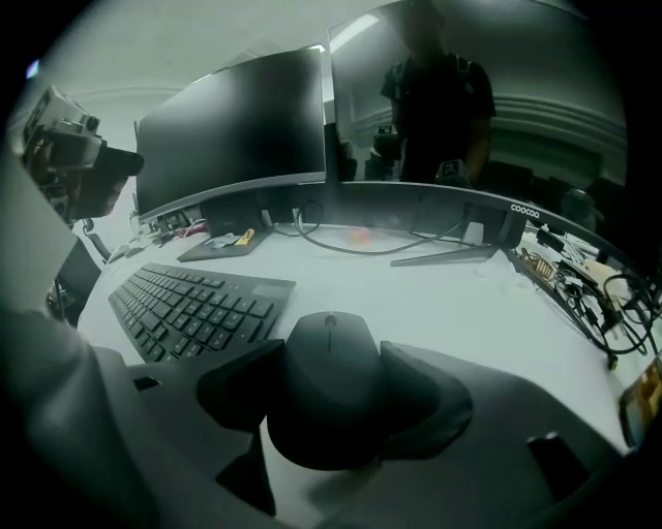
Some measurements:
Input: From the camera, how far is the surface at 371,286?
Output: Roughly 18.8 cm
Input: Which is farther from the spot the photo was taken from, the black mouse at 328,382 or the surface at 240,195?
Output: The surface at 240,195
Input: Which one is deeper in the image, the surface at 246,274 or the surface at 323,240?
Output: The surface at 323,240
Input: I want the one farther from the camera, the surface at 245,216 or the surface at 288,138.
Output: The surface at 245,216
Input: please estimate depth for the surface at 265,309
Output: Roughly 12.6 cm
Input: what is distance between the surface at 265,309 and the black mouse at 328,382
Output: Roughly 7.9 cm
